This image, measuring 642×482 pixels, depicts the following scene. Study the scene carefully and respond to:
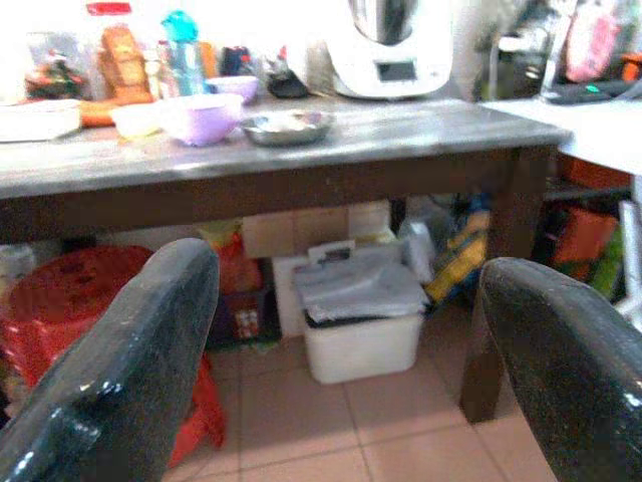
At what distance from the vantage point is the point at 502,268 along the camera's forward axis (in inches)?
3.74

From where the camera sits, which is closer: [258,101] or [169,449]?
[169,449]

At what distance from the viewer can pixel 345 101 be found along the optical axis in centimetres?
100.3

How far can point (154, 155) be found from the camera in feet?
2.036

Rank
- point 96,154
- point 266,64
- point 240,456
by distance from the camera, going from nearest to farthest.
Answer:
point 96,154
point 240,456
point 266,64

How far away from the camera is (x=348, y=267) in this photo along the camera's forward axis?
3.809 ft

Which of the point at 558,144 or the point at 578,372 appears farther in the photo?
the point at 558,144

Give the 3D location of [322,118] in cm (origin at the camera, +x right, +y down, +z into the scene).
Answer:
(-0.3, -20.4, 69.4)

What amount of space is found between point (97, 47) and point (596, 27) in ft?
3.747

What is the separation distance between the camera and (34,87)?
3.008 ft

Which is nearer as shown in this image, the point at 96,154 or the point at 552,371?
the point at 552,371

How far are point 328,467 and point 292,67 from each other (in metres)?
1.006

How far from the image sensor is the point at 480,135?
0.632 m

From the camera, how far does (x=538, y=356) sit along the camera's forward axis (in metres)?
0.079

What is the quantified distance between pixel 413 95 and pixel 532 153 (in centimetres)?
38.0

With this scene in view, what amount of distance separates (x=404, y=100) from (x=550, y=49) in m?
0.357

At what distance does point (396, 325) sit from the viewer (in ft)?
3.523

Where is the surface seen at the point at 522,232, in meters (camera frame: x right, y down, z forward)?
(0.359, -0.013, 0.744)

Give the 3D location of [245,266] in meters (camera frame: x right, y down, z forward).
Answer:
(-0.235, 0.080, 1.219)

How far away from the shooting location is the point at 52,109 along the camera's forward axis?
73.8cm

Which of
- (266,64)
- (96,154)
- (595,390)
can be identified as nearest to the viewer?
(595,390)

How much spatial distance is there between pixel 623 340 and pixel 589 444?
0.018 meters

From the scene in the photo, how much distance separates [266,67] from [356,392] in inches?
36.24
